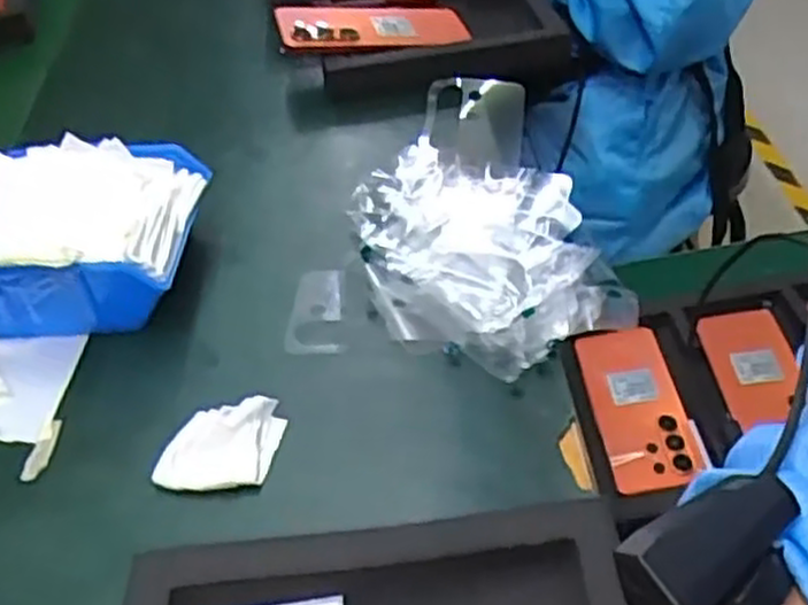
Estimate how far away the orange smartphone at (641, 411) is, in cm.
76.9
